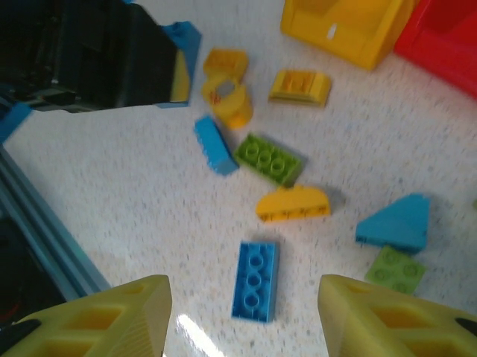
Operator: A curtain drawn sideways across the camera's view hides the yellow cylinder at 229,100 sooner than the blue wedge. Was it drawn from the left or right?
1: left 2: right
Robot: 1: left
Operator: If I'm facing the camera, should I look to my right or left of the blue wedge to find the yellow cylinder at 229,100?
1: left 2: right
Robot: 2: right
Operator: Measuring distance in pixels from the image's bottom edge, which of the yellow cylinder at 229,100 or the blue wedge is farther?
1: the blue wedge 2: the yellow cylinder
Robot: 2: the yellow cylinder
